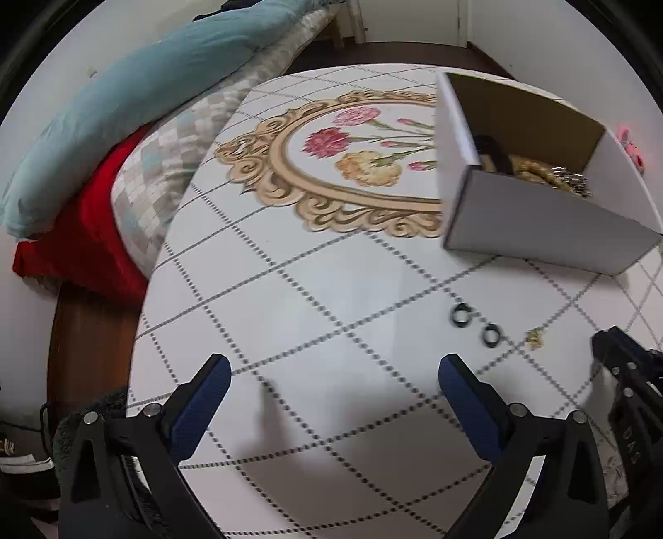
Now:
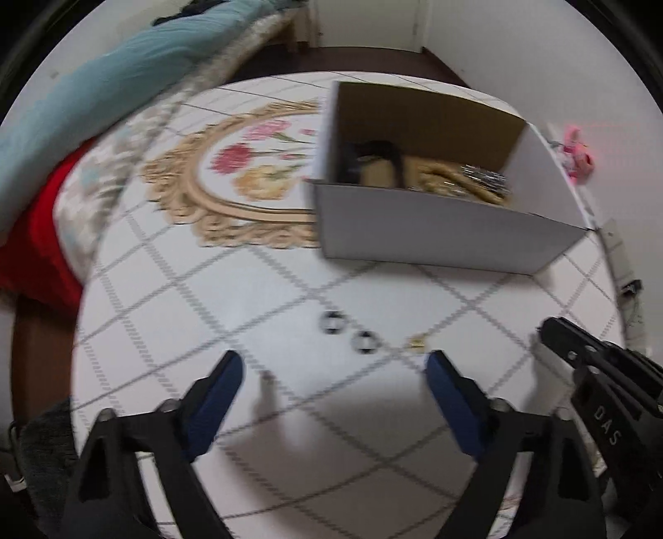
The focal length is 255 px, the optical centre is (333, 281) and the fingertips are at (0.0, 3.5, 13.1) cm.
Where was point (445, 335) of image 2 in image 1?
[554, 330]
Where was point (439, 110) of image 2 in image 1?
[530, 109]
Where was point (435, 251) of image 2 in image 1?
[549, 247]
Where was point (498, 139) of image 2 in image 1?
[581, 141]
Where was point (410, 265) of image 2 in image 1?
[523, 260]
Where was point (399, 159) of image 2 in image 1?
[503, 155]
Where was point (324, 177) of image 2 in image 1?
[477, 164]
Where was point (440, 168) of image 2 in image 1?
[535, 166]
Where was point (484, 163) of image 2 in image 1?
[569, 164]
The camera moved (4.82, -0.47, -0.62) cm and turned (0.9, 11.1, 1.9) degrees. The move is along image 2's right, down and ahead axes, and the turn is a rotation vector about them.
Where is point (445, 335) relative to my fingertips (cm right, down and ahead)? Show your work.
Same point in image 1: (554, 330)
Lens distortion: too large to triangulate
Depth by eye ≈ 14.8 cm
Right of the camera ≈ 7.2 cm
Down from the camera ≈ 3.4 cm
From the fingertips = (right, down, depth) - fingertips = (7.2, 3.4, 14.8) - (0.0, 3.5, 13.1) = (7.2, -0.1, 1.7) cm
Would the fingertips close on that exact spot? no
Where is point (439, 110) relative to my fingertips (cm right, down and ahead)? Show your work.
Same point in image 1: (530, 109)
Lens distortion: too large to triangulate
Depth by eye ≈ 16.0 cm
Right of the camera ≈ 8.6 cm
Down from the camera ≈ -13.9 cm
From the fingertips = (right, down, depth) - fingertips = (8.6, -13.9, 16.0) - (0.0, 3.5, 13.1) = (8.6, -17.4, 2.9) cm
Would the fingertips close on that exact spot? no
